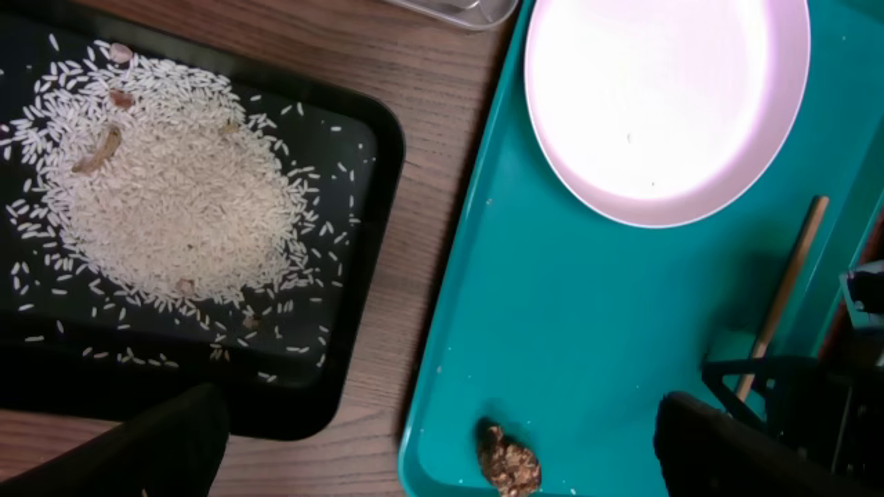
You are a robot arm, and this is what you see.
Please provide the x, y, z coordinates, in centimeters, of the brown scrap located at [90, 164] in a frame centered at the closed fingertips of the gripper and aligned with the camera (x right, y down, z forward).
(-17.7, -7.6, 12.9)

